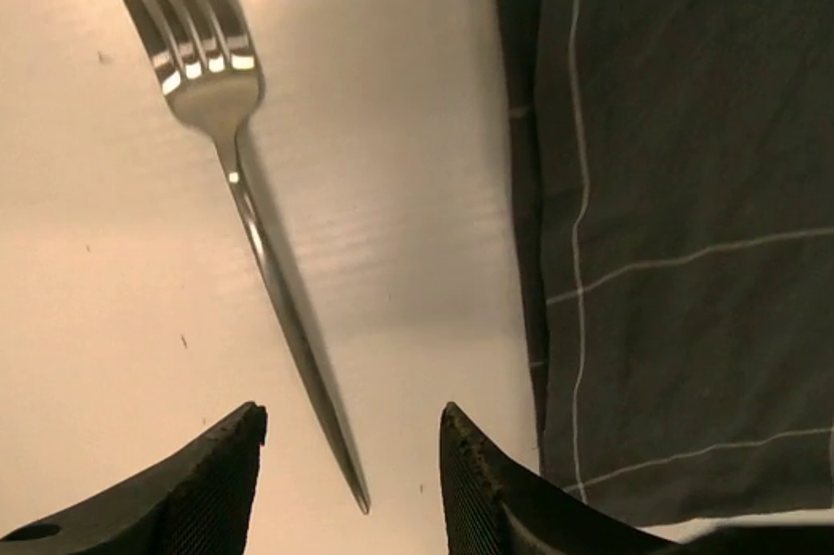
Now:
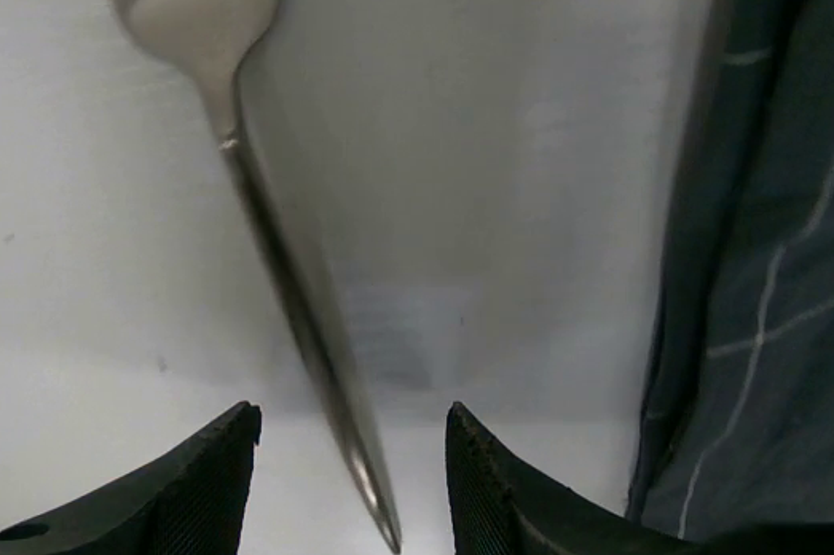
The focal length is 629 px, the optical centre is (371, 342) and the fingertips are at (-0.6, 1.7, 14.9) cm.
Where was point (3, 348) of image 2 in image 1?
[71, 337]
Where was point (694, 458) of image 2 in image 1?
[567, 397]
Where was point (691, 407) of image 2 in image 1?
[549, 349]
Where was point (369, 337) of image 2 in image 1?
[332, 320]
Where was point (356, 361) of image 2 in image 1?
[323, 340]
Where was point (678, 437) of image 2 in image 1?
[549, 378]
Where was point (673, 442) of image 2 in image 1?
[548, 383]
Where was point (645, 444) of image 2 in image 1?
[535, 391]
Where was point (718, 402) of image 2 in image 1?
[566, 343]
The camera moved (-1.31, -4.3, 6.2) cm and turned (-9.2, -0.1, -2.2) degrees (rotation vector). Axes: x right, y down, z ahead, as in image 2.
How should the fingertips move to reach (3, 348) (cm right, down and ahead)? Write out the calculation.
Match in image 1: (71, 337)
Lens distortion: small
With the camera's turn undone = (71, 337) rotated by (9.2, 0.1, 2.2) degrees = (70, 223)
Disparity in y = 223 − 348 = -125 px
Pixels from centre = 223 − 342 = -119 px
Depth = (focal length × move down − pixels from centre × move ahead) / disparity = (629 × (-4.3) − (-119) × 6.2) / (-125) = (-2704.7 − (-737.8)) / (-125) = -1966.9 / (-125) = 15.7 cm
Right of the camera = (x − centre x) × depth / focal length = (3 − 371) × 15.7 / 629 = -9.2 cm
Down from the camera = (y − centre y) × depth / focal length = (348 − 342) × 15.7 / 629 = 0.1 cm
Offset = (right, down, depth) − fingertips = (-9.2, 0.1, 15.7) − (-0.6, 1.7, 14.9) = (-8.6, -1.6, 0.8) cm
Between the fingers? no
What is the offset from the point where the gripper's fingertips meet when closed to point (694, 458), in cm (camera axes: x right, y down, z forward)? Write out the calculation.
Match in image 1: (567, 397)
Lens distortion: small
With the camera's turn undone = (567, 397) rotated by (9.2, 0.1, 2.2) degrees = (567, 303)
Disparity in y = 303 − 458 = -155 px
Pixels from centre = 303 − 342 = -39 px
Depth = (focal length × move down − pixels from centre × move ahead) / disparity = (629 × (-4.3) − (-39) × 6.2) / (-155) = (-2704.7 − (-241.8)) / (-155) = -2462.9 / (-155) = 15.9 cm
Right of the camera ≈ 8.3 cm
Down from the camera ≈ 3.0 cm
Offset = (right, down, depth) − fingertips = (8.3, 3.0, 15.9) − (-0.6, 1.7, 14.9) = (8.9, 1.3, 1.0) cm
Between the fingers? no
